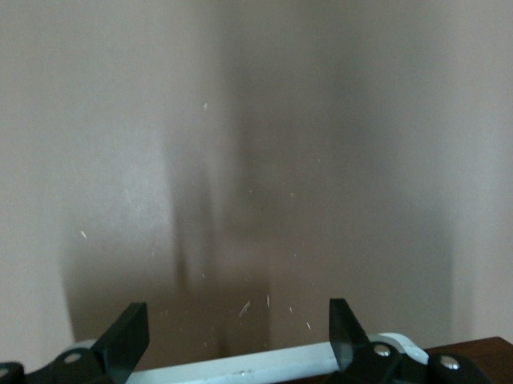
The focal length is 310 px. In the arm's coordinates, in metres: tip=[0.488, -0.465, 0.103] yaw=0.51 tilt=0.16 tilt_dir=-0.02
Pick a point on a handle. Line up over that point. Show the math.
Handle: at (256, 364)
Spot straight below the gripper: (230, 247)
Offset right in the picture ≈ 0.006 m
Offset up in the picture ≈ -0.007 m
Picture right, in the arm's axes = (cos(yaw), sin(yaw)) = (cos(0.51), sin(0.51)) = (0.873, 0.488)
Picture up, in the arm's axes = (-sin(yaw), cos(yaw)) = (-0.488, 0.873)
Move = offset right * picture right + offset up * picture up = 0.006 * (0.873, 0.488) + (-0.007) * (-0.488, 0.873) = (0.009, -0.003) m
New position = tip + move = (0.488, -0.465) + (0.009, -0.003) = (0.497, -0.468) m
Distance to move = sqrt(0.009^2 + (-0.003)^2) = 0.009 m
Lined up to begin with (within 0.02 m)? 0.009 < 0.02, so yes
